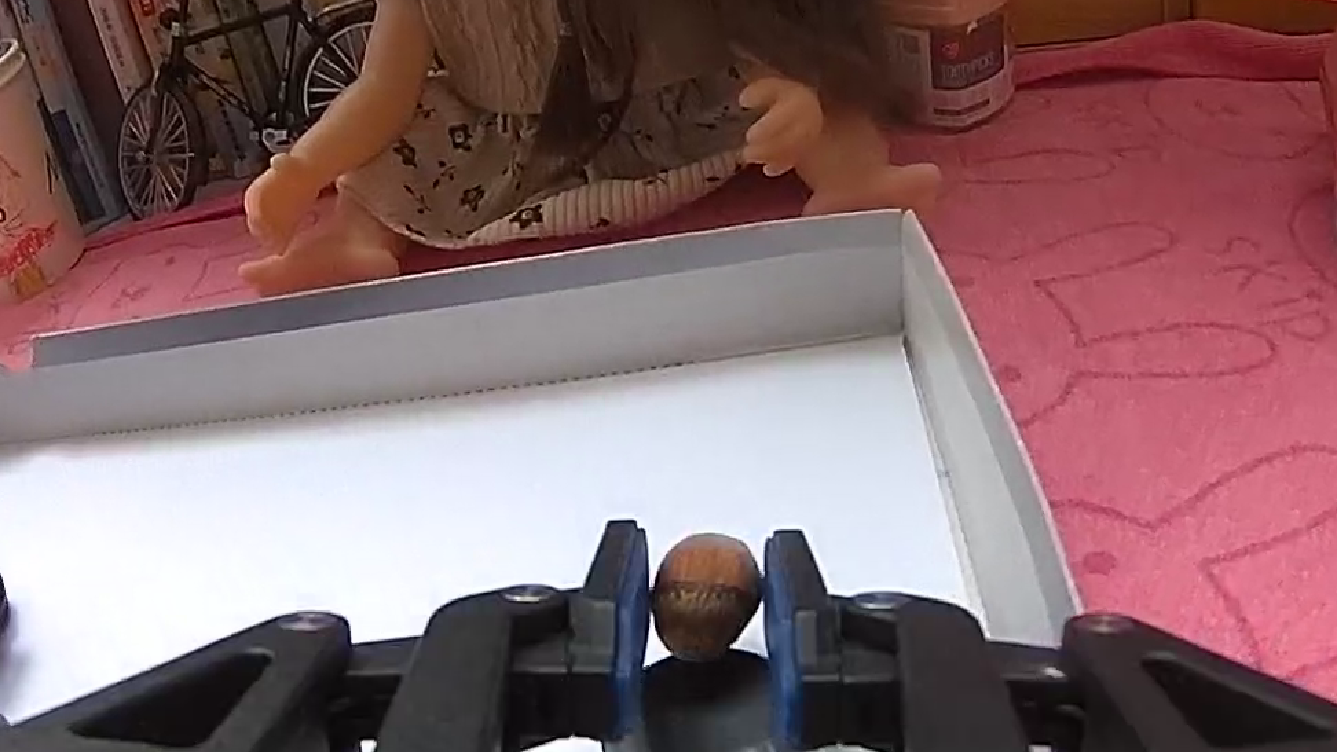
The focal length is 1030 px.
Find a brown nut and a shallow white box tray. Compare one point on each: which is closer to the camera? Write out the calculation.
Brown nut: pixel (711, 578), depth ≈ 12.4 cm
Shallow white box tray: pixel (383, 454), depth ≈ 23.8 cm
Comparison: 12.4 < 23.8
Answer: brown nut
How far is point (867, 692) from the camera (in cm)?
8.9
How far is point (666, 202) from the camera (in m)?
0.312
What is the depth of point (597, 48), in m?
0.295
